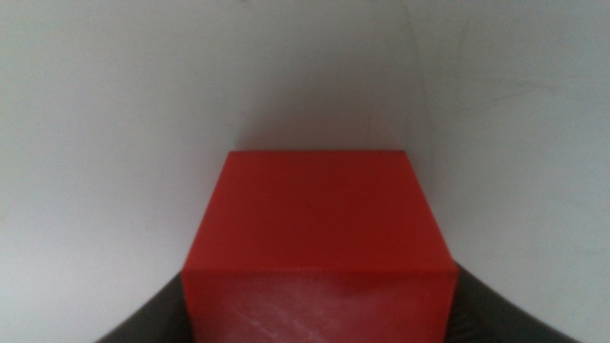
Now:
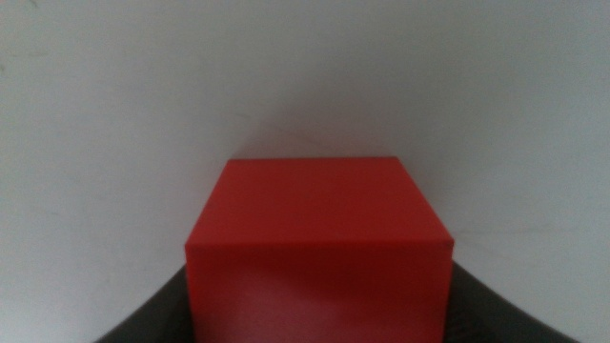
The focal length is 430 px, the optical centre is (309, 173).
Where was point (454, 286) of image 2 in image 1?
on the gripper
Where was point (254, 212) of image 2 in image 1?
moved
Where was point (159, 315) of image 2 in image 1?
on the gripper
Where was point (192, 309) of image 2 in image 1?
on the gripper
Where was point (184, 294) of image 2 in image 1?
on the gripper
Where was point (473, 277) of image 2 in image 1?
on the gripper
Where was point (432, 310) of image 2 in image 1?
on the gripper
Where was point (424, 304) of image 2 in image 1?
on the gripper
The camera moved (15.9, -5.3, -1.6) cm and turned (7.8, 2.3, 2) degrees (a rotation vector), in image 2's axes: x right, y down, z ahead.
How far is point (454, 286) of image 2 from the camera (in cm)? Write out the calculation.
Same point in image 1: it moves with the camera, so can't triangulate
Estimated depth ≈ 9.1 cm
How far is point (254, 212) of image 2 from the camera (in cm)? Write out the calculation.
Same point in image 1: it moved, so can't triangulate
Estimated depth ≈ 9.2 cm
